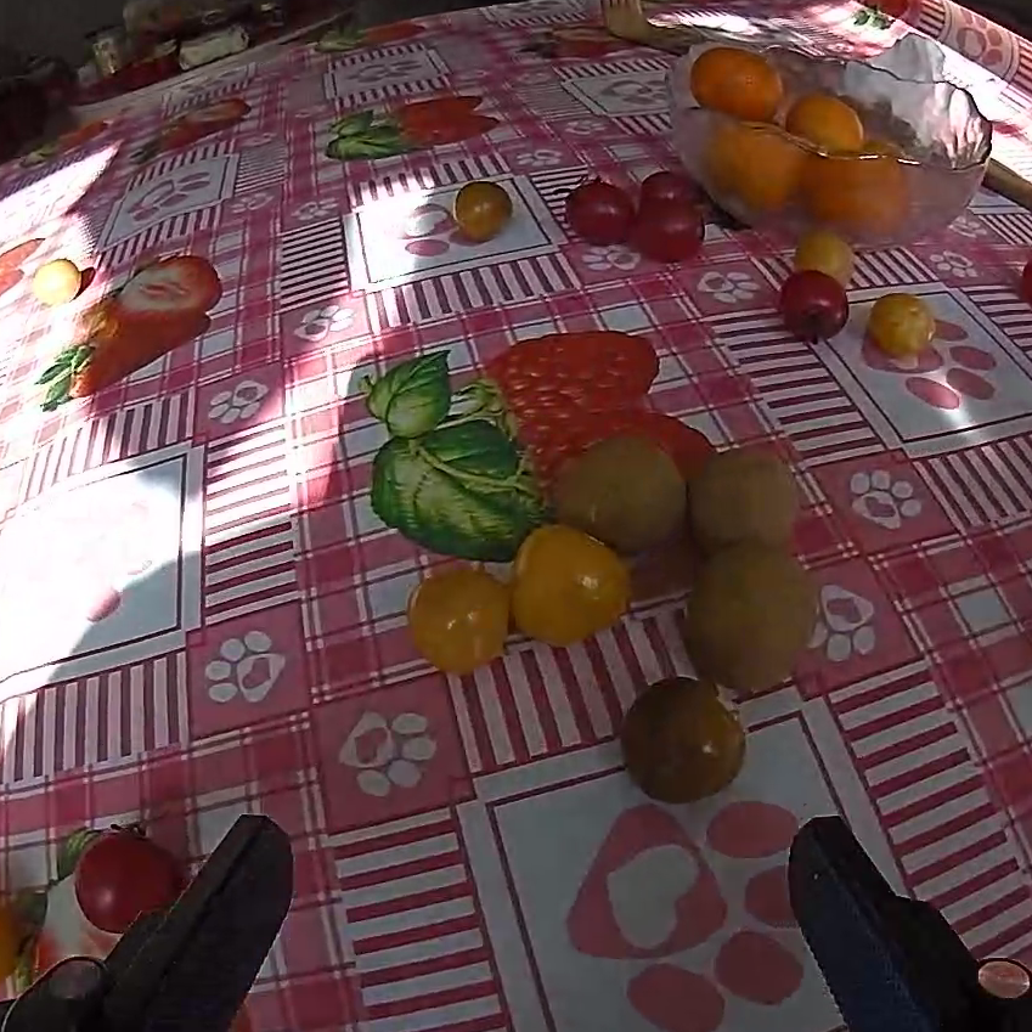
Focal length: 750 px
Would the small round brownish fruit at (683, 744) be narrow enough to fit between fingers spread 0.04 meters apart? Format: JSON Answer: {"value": true}
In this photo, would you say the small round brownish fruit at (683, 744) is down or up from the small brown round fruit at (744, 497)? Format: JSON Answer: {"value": "down"}
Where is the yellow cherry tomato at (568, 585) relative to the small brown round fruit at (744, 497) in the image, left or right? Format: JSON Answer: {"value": "left"}
